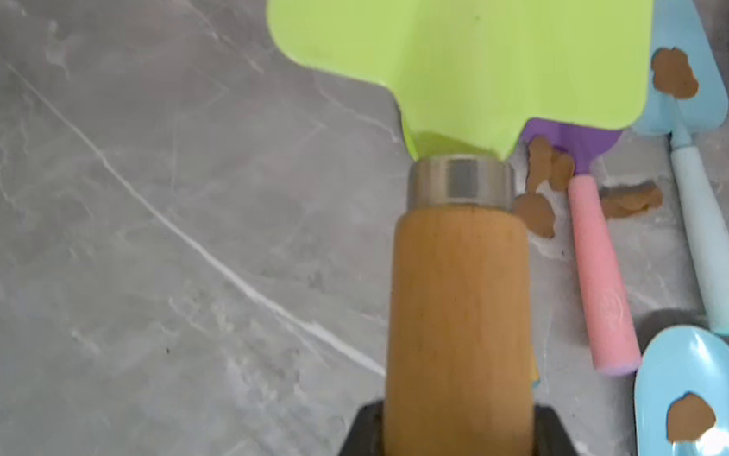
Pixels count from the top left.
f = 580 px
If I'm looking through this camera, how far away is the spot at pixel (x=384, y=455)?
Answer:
3.4 inches or so.
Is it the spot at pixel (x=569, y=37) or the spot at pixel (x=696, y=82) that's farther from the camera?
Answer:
The farther one is the spot at pixel (x=696, y=82).
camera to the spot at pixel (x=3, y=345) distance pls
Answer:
About 13.5 inches.
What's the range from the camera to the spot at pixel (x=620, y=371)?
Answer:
About 12.0 inches.
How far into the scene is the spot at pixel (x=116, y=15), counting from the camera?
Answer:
Maybe 14.1 inches.
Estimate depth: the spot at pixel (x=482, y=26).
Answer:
I'd estimate 3.5 inches.
